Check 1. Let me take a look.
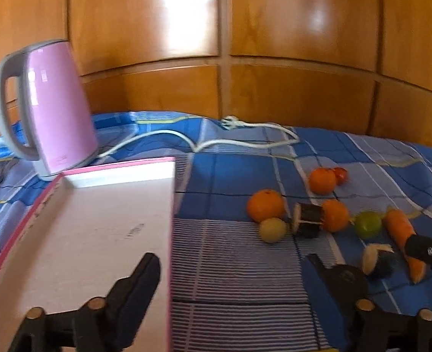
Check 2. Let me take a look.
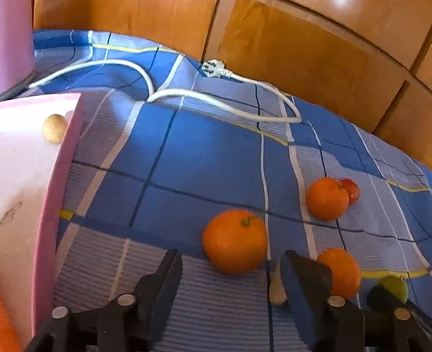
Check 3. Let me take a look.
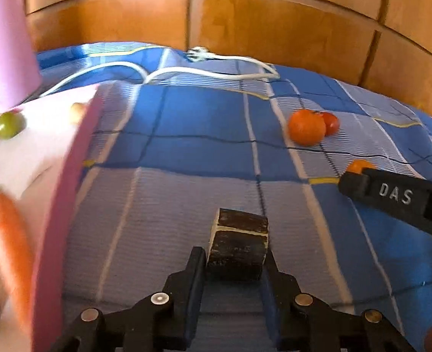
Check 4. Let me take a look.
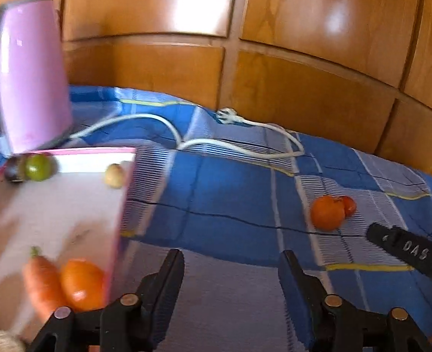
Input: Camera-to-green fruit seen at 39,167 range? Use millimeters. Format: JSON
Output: {"result_mm": 219}
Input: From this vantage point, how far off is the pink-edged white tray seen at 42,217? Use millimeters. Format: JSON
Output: {"result_mm": 186}
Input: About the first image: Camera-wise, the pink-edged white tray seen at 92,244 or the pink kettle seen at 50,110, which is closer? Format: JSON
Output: {"result": "pink-edged white tray"}
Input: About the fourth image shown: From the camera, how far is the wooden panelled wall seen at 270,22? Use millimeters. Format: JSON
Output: {"result_mm": 355}
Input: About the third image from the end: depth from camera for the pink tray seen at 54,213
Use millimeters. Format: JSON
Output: {"result_mm": 115}
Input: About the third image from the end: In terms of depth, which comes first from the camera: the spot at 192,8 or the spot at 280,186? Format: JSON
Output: {"result": "spot at 280,186"}
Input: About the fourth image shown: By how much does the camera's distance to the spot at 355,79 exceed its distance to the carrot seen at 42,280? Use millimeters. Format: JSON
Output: {"result_mm": 281}
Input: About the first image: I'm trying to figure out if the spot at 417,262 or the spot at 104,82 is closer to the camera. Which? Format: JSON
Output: {"result": "spot at 417,262"}
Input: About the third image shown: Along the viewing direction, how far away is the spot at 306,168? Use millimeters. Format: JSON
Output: {"result_mm": 198}
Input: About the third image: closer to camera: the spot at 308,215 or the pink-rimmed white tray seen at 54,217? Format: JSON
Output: {"result": "pink-rimmed white tray seen at 54,217"}
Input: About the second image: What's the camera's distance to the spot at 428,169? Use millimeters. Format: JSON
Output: {"result_mm": 403}
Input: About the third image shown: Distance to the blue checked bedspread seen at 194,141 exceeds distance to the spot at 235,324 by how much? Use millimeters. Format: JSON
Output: {"result_mm": 113}
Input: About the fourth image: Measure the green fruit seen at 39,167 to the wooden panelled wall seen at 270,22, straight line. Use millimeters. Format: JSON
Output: {"result_mm": 428}
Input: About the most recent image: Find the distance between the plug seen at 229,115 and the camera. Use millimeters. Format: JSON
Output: {"result_mm": 437}
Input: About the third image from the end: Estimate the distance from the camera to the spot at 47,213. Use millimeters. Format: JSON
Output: {"result_mm": 103}
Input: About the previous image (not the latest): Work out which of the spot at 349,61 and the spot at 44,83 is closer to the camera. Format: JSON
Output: {"result": "spot at 44,83"}
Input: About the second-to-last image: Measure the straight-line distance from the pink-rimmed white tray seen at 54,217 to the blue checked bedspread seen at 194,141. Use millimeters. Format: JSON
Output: {"result_mm": 137}
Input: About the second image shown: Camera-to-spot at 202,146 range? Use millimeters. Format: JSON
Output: {"result_mm": 212}
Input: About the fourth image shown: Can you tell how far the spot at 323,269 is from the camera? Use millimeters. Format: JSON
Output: {"result_mm": 190}
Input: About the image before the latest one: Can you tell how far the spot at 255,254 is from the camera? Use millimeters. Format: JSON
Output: {"result_mm": 100}
